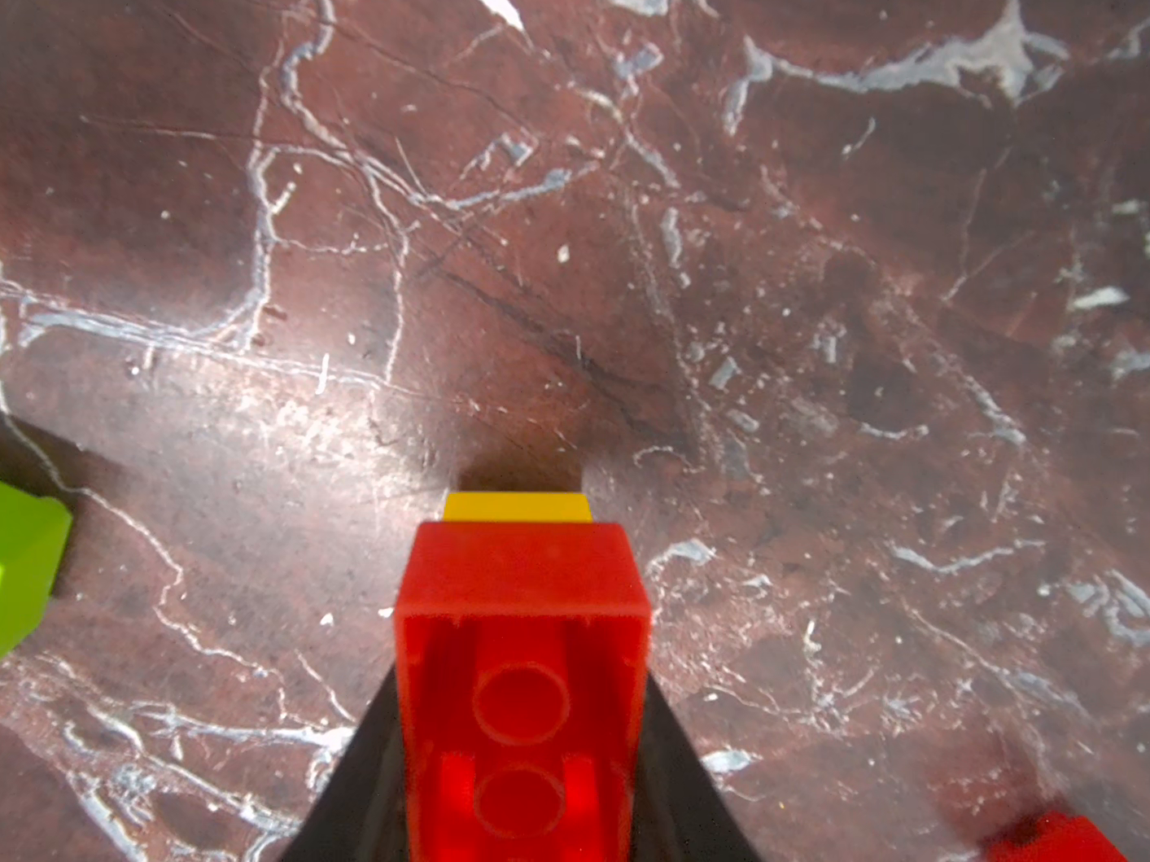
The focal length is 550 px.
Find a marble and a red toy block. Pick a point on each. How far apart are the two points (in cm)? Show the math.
Marble: at (780, 212), depth: about 11.5 cm
Red toy block: at (524, 612), depth: about 6.7 cm
Gap in the image plane: about 8.0 cm
Depth gap = 11.5 - 6.7 = 4.8 cm
Distance = sqrt(gap in the image plane^2 + depth gap^2) = sqrt(8.0^2 + 4.8^2) = 9.3 cm
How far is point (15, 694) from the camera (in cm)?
14.5
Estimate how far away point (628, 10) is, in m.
0.105
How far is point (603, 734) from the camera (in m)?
0.075
